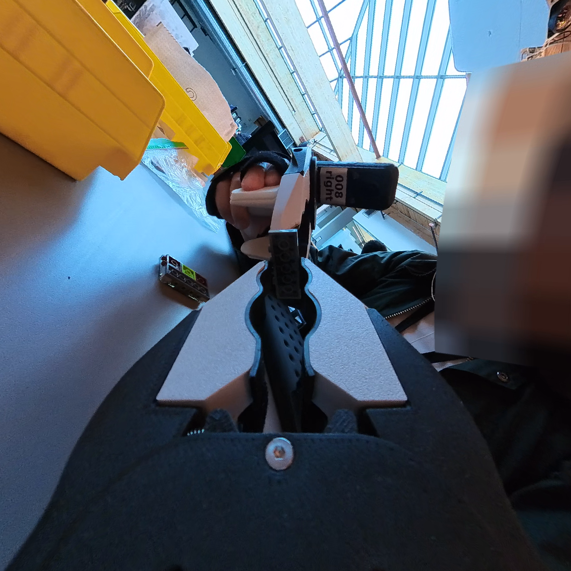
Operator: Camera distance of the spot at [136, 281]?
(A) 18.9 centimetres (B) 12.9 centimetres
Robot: A
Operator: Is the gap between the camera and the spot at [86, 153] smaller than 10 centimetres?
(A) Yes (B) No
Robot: B
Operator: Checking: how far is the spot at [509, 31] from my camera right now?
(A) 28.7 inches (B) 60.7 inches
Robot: B
